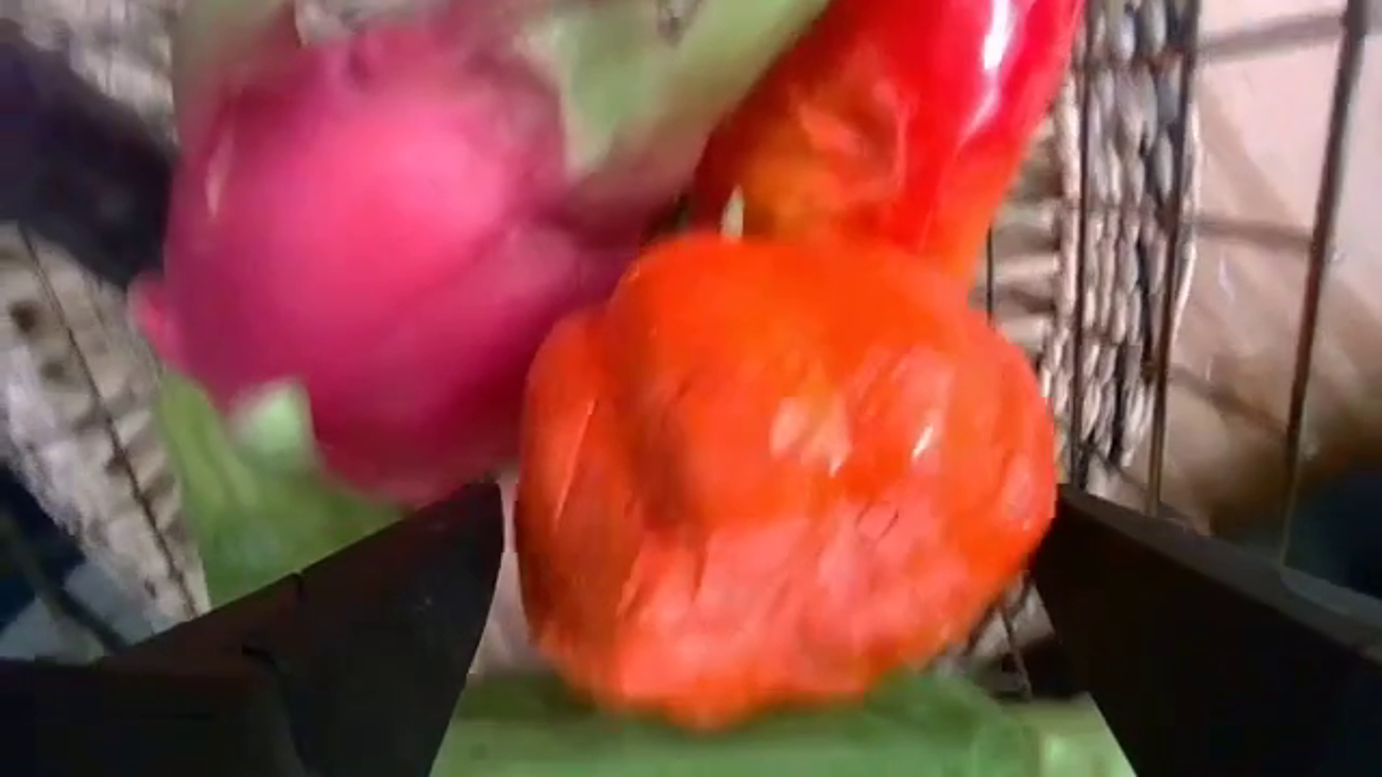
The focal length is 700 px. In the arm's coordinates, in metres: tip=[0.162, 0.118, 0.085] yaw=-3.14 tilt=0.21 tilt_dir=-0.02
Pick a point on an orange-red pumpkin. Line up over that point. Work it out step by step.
Orange-red pumpkin: pixel (780, 475)
Spot straight below the gripper: (772, 507)
Offset right in the picture ≈ 0.003 m
Offset up in the picture ≈ 0.020 m
Picture right, in the arm's axes = (cos(yaw), sin(yaw)) = (cos(-3.14), sin(-3.14)) = (-1.000, -0.002)
Picture up, in the arm's axes = (-sin(yaw), cos(yaw)) = (0.002, -1.000)
Move = offset right * picture right + offset up * picture up = 0.003 * (-1.000, -0.002) + 0.020 * (0.002, -1.000) = (-0.003, -0.020) m
Target = tip + move = (0.162, 0.118) + (-0.003, -0.020) = (0.159, 0.098) m
Length of the move = sqrt((-0.003)^2 + (-0.020)^2) = 0.02022 m
Lined up before the move (within 0.02 m)? 0.02022 >= 0.02, so no
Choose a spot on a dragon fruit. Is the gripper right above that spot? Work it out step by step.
Dragon fruit: pixel (370, 238)
Spot straight below the gripper: (772, 507)
Offset right in the picture ≈ -0.065 m
Offset up in the picture ≈ 0.039 m
Picture right, in the arm's axes = (cos(yaw), sin(yaw)) = (cos(-3.14), sin(-3.14)) = (-1.000, -0.002)
Picture up, in the arm's axes = (-sin(yaw), cos(yaw)) = (0.002, -1.000)
Move = offset right * picture right + offset up * picture up = -0.065 * (-1.000, -0.002) + 0.039 * (0.002, -1.000) = (0.065, -0.039) m
Target = tip + move = (0.162, 0.118) + (0.065, -0.039) = (0.227, 0.079) m
Length of the move = sqrt(0.065^2 + (-0.039)^2) = 0.076 m
Lined up (within 0.02 m)? 0.076 >= 0.02, so no
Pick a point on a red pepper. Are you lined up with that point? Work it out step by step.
Red pepper: pixel (918, 108)
Spot straight below the gripper: (772, 507)
Offset right in the picture ≈ 0.017 m
Offset up in the picture ≈ 0.058 m
Picture right, in the arm's axes = (cos(yaw), sin(yaw)) = (cos(-3.14), sin(-3.14)) = (-1.000, -0.002)
Picture up, in the arm's axes = (-sin(yaw), cos(yaw)) = (0.002, -1.000)
Move = offset right * picture right + offset up * picture up = 0.017 * (-1.000, -0.002) + 0.058 * (0.002, -1.000) = (-0.017, -0.058) m
Target = tip + move = (0.162, 0.118) + (-0.017, -0.058) = (0.145, 0.060) m
Length of the move = sqrt((-0.017)^2 + (-0.058)^2) = 0.060 m
Lined up (within 0.02 m)? 0.060 >= 0.02, so no
